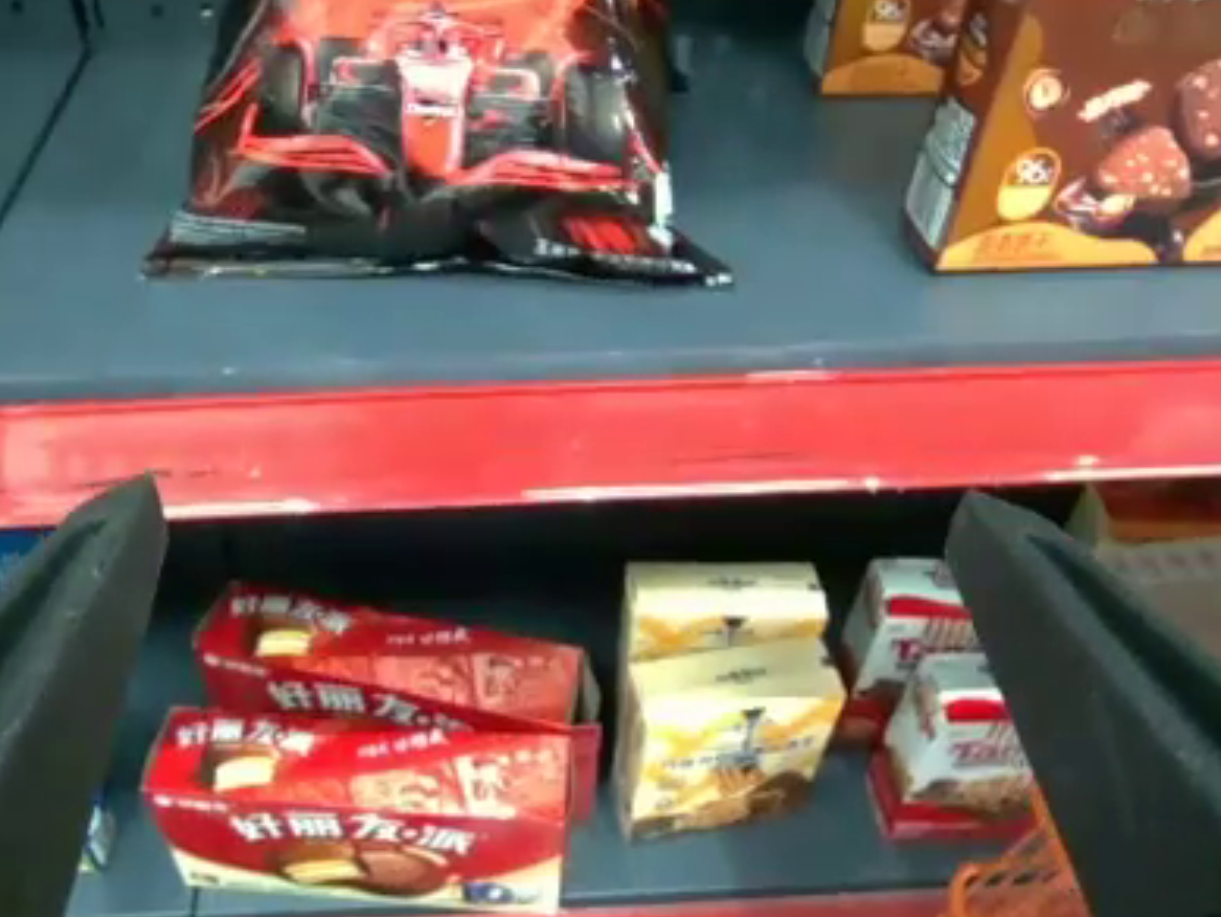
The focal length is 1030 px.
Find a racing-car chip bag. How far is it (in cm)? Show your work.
Pixel: (428, 114)
Edge pixels: (195, 126), (663, 134)
Span in the image = √((663 − 195)² + (134 − 126)²) = 468 px
Physical span ≈ 15.7 cm
Depth = focal length × physical span ÷ span in the image = 1030 × 15.7 ÷ 468 = 34.6 cm
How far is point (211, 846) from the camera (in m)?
0.595
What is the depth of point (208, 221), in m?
0.348
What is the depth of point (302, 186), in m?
0.333
